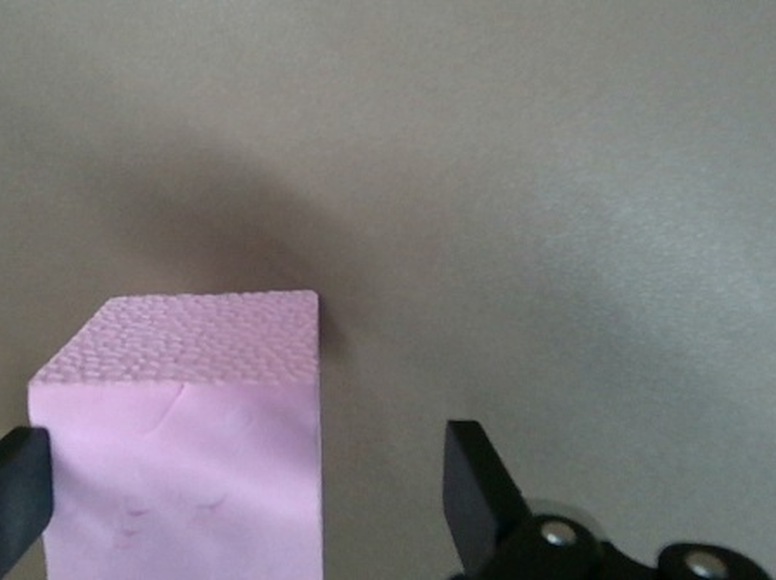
Q1. Would you say the small matte pink foam cube located at (178,404) is less than 2 inches from the gripper's fingertips? True or false?
A1. True.

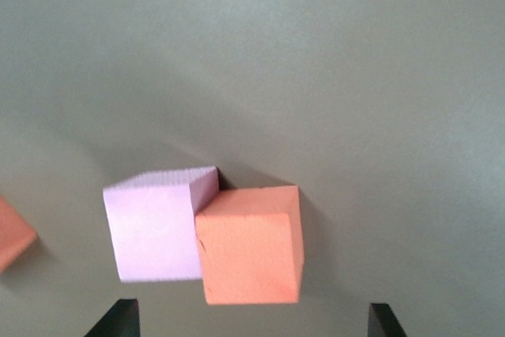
Q2. Would you say the purple block located at (151,206) is less than 8 inches from the gripper's fingertips? True or false?
A2. True.

